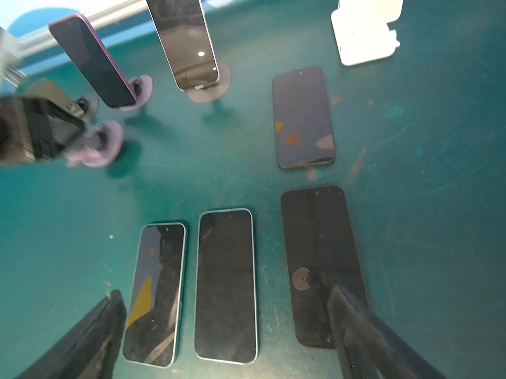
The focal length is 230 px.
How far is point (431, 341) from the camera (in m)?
0.191
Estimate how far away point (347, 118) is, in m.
0.293
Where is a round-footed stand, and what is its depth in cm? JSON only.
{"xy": [204, 95], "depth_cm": 39.9}
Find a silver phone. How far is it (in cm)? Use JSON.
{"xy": [172, 1], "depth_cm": 29.7}
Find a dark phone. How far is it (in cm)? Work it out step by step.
Position in the image: (226, 297)
Opposite edges: (196, 287), (254, 285)
Apparent size = √((254 − 196)² + (287 − 285)²) = 58 px
Real size ≈ 7.0 cm
Depth = focal length × real size ÷ apparent size = 230 × 7.0 ÷ 58 = 27.8 cm
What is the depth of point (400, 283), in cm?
21.2
